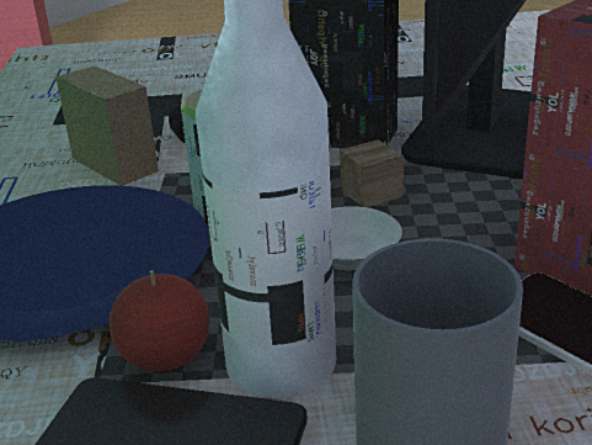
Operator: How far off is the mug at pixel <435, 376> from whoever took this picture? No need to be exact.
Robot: Its depth is about 0.41 m.
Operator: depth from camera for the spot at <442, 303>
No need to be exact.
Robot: Close to 0.49 m.
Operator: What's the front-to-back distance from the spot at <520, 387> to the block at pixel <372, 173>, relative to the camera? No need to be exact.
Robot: The block at pixel <372, 173> is farther by 0.21 m.
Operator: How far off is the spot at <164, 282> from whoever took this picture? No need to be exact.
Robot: 0.54 m, roughly.
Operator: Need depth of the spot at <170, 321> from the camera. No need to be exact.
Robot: 0.52 m from the camera.
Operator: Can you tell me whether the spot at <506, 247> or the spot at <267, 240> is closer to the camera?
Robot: The spot at <267, 240>, by the look of it.
